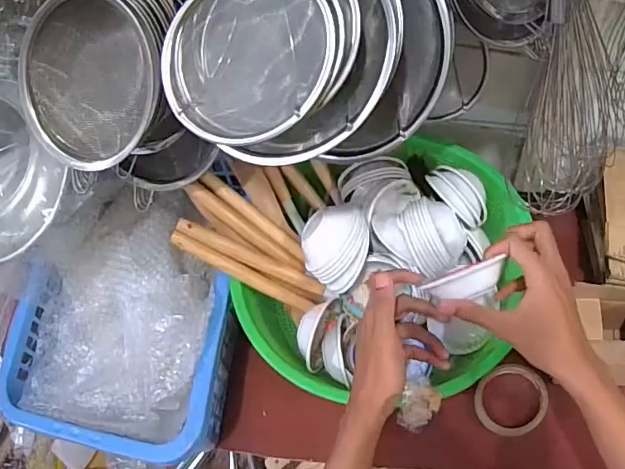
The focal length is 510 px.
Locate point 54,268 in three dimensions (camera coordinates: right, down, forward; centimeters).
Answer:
(-36.7, 3.7, 64.8)

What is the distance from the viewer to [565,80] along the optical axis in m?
0.466

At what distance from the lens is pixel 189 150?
0.516m

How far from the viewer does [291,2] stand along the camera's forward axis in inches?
12.67

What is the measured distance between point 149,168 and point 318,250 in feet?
0.671

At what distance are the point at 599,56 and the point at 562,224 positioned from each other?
0.308 meters

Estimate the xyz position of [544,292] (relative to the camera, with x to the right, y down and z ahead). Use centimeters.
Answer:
(18.8, 4.6, 38.3)

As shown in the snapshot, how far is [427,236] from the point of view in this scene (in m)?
0.534

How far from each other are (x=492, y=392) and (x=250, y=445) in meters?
0.320

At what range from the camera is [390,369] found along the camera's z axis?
41.3cm

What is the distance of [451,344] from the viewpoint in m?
0.548

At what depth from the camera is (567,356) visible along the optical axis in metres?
0.370

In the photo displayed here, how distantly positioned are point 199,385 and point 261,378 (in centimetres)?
14.5

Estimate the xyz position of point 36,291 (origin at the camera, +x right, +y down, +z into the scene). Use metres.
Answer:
(-0.387, 0.066, 0.627)

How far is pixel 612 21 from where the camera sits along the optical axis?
1.367 ft

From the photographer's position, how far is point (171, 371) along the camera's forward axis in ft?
1.701
